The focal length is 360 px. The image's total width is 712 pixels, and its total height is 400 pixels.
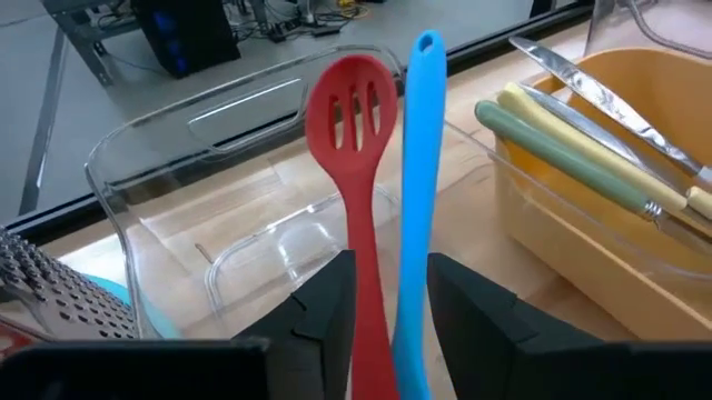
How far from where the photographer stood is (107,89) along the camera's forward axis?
235.1 cm

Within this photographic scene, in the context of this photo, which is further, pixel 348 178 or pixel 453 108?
pixel 453 108

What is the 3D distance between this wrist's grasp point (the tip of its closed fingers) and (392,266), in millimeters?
130

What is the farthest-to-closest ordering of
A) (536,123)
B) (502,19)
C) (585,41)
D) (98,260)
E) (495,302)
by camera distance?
(502,19), (585,41), (98,260), (536,123), (495,302)

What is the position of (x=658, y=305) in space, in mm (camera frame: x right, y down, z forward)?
(136, 46, 163)

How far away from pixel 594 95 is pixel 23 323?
11.88 inches

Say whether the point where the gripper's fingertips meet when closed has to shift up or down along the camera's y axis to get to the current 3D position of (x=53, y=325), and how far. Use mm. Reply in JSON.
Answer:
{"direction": "down", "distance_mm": 31}

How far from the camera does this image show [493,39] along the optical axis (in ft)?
1.319

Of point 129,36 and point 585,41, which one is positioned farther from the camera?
point 129,36

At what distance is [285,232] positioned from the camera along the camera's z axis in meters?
0.267

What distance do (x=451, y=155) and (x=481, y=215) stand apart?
2.66 inches

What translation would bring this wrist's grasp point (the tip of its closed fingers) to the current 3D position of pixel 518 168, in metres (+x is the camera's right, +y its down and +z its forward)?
(0.077, -0.038, 0.085)

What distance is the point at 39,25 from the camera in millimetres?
3300

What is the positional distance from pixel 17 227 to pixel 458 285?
1.150 ft

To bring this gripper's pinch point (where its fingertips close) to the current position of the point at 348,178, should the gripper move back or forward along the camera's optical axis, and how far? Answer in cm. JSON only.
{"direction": "forward", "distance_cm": 10.4}

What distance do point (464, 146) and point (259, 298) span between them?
205 millimetres

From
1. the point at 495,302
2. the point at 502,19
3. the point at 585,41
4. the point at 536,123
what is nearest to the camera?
the point at 495,302

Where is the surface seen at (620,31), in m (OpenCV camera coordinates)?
(0.303, -0.200, 0.414)

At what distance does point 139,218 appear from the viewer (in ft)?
0.966

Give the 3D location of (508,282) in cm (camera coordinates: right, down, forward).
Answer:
(9.2, 4.9, 22.1)

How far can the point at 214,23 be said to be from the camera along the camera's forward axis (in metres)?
2.229

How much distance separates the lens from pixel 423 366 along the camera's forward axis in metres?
0.164

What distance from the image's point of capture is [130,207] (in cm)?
30.4

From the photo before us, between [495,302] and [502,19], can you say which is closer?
[495,302]

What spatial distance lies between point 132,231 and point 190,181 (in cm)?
6.1

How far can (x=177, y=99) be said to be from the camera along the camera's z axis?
2.168m

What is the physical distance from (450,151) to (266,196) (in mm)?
158
